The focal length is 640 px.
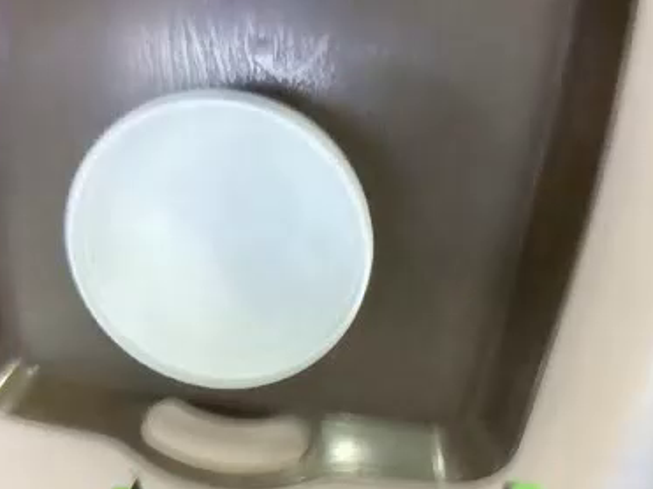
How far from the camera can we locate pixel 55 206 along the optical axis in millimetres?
283

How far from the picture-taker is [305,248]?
22.6 centimetres

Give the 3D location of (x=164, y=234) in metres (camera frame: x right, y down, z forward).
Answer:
(-0.059, -0.004, 0.227)

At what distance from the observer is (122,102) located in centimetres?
26.5

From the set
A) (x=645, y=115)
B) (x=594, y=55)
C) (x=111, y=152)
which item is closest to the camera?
(x=111, y=152)

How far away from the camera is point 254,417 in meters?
0.316

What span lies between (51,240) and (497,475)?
24.6 cm

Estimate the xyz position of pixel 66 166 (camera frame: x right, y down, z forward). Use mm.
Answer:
(-119, -38, 276)

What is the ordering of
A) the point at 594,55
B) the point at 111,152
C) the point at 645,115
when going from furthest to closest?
the point at 645,115
the point at 594,55
the point at 111,152

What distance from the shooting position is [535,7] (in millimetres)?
243

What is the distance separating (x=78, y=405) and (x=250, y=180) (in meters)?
0.172

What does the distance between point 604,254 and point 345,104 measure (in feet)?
0.455

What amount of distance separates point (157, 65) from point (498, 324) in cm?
19.4

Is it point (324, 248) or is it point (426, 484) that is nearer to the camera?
point (324, 248)

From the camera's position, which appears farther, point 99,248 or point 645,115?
point 645,115

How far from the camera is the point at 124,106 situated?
26.6 centimetres

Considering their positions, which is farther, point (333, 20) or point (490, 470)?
point (490, 470)

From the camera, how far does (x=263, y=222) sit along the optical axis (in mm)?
223

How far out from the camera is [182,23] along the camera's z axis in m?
0.253

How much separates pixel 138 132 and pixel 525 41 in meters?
0.158

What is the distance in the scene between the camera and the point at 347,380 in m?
0.307

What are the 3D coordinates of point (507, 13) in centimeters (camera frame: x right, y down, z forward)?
(7.4, -9.7, 24.5)

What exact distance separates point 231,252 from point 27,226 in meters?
0.126
